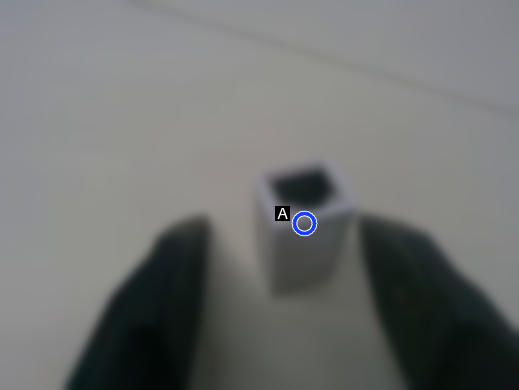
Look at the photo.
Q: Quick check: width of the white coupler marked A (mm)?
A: 27
